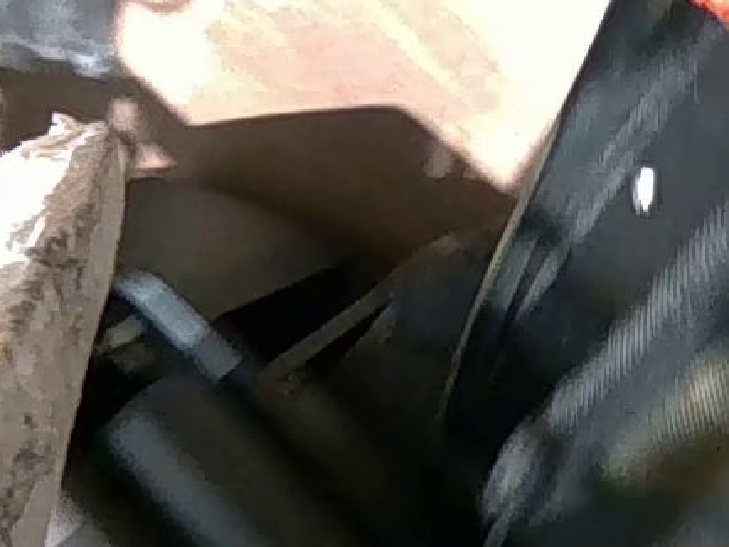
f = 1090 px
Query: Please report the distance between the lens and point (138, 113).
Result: Somewhere near 69.7 centimetres.
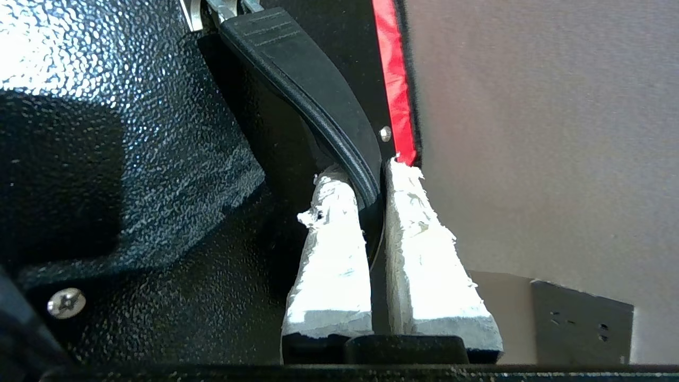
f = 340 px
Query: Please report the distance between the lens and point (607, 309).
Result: Somewhere near 35.0 centimetres.
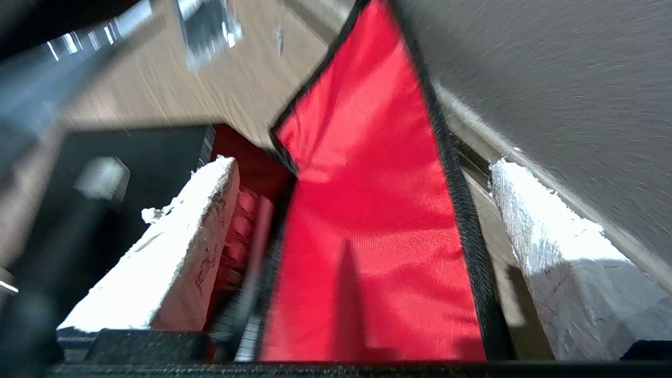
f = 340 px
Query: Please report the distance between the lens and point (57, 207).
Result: Somewhere near 25.3 centimetres.
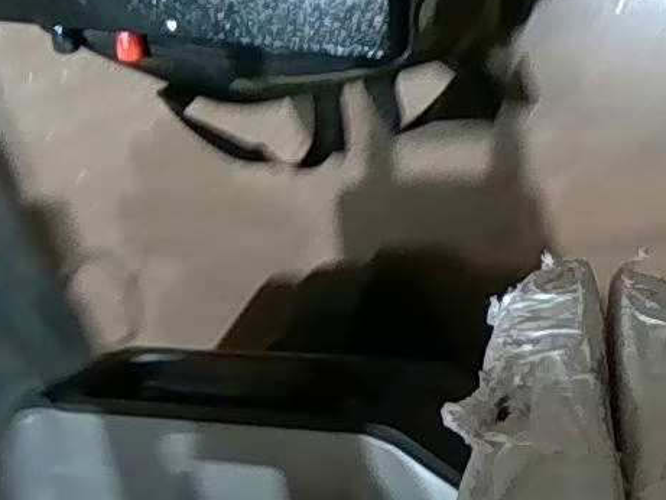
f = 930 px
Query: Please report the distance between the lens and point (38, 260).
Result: Somewhere near 90.3 centimetres.
